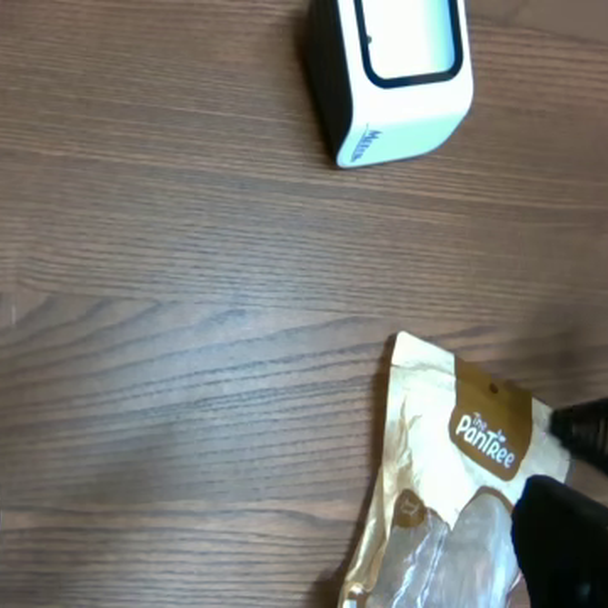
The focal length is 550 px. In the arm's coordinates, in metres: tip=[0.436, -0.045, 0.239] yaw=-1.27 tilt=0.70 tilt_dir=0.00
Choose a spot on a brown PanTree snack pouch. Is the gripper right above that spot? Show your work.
Brown PanTree snack pouch: at (468, 439)
Spot straight below the gripper: (148, 443)
Error right in the image ≈ 0.213 m
Error up in the image ≈ 0.001 m
Image right, in the arm's axes = (cos(yaw), sin(yaw)) = (cos(-1.27), sin(-1.27)) = (0.296, -0.955)
Image up, in the arm's axes = (-sin(yaw), cos(yaw)) = (0.955, 0.296)
Move = error right × image right + error up × image up = 0.213 × (0.296, -0.955) + 0.001 × (0.955, 0.296) = (0.064, -0.203) m
Target = tip + move = (0.436, -0.045) + (0.064, -0.203) = (0.500, -0.248) m
Distance to move = √(0.064² + (-0.203)²) = 0.213 m
Lined up (within 0.02 m)? 0.213 ≥ 0.02, so no
